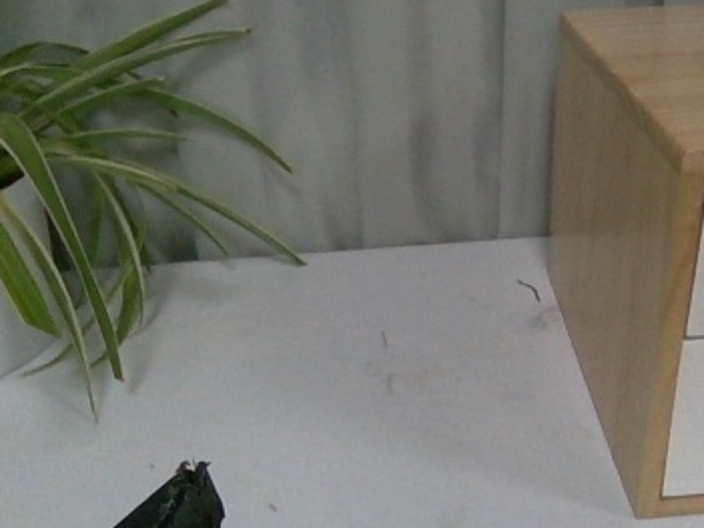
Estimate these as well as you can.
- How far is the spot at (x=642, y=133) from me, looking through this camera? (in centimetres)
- Looks like 35.1 cm.
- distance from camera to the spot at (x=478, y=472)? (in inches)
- Around 17.6 in.
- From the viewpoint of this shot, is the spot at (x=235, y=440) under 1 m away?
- Yep.
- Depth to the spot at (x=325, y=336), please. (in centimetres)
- Estimated at 57.8 cm.
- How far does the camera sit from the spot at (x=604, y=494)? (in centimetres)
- About 42.0 cm from the camera.
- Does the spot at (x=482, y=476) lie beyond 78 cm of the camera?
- Nope.
